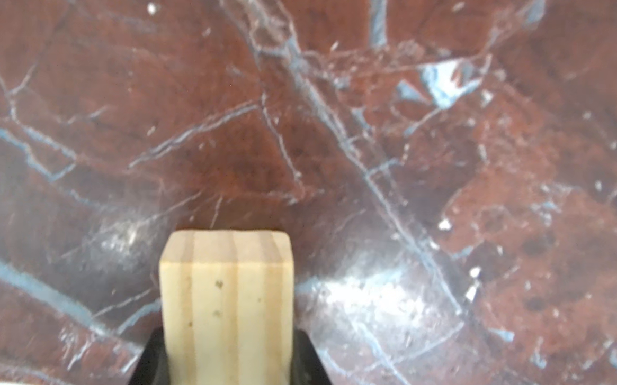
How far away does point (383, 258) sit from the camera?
99 mm

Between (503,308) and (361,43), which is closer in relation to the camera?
(361,43)

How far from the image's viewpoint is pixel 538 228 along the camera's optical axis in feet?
0.333

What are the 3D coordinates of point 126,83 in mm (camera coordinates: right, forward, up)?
(-41, 72, 23)

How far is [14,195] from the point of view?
0.077 m

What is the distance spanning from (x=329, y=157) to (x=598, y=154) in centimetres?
6.2

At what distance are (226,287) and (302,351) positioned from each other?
25mm

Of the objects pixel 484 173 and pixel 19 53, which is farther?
pixel 484 173

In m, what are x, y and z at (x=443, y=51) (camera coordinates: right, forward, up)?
(0.028, 0.081, 0.029)

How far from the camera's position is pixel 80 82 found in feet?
0.231

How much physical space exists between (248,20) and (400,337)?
0.087 metres

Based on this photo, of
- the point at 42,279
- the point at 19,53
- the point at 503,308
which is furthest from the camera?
the point at 503,308

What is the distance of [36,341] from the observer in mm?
93

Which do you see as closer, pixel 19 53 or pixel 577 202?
pixel 19 53

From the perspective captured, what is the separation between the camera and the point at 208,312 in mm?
78

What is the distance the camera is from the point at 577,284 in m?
0.110

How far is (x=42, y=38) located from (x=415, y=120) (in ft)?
0.281

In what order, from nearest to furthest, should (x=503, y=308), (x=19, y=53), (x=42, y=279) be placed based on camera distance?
1. (x=19, y=53)
2. (x=42, y=279)
3. (x=503, y=308)

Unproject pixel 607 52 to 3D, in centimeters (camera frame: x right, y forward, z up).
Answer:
(6.3, 8.7, 2.9)

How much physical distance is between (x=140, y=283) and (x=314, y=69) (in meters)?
0.068

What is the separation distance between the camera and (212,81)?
7.5 centimetres

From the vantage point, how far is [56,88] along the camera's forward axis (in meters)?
0.070

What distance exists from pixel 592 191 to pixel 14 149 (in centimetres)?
13.9
